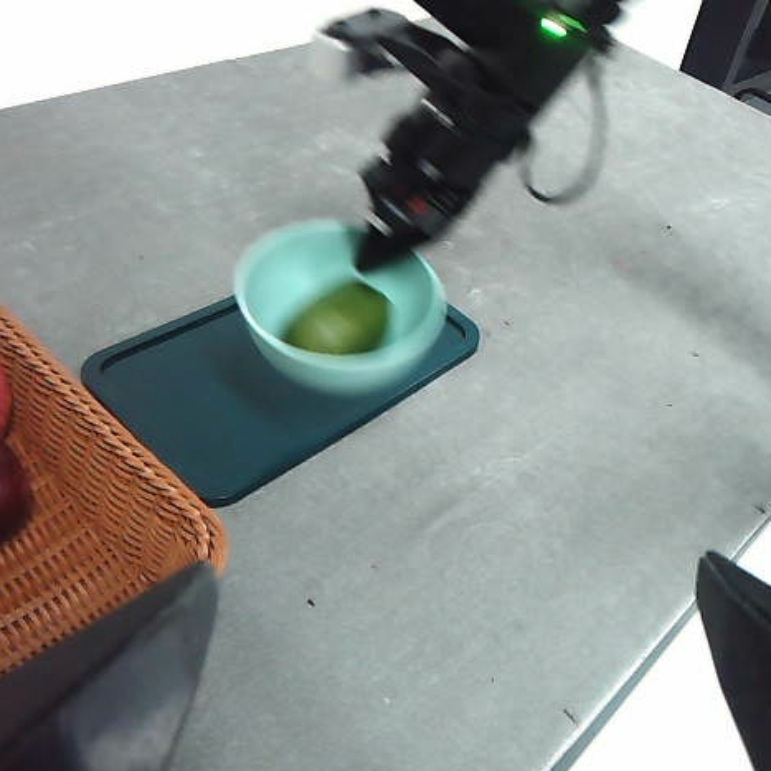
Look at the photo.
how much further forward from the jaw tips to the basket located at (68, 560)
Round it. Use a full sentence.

To be level with the basket located at (68, 560), the gripper must still advance 0.26 m.

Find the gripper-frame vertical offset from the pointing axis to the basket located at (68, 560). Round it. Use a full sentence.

The TCP, moving up or down in gripper coordinates to center on the basket located at (68, 560), needs to go 0.16 m down.

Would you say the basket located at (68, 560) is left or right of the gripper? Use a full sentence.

Aligning the TCP with the basket located at (68, 560) requires a shift to the left.

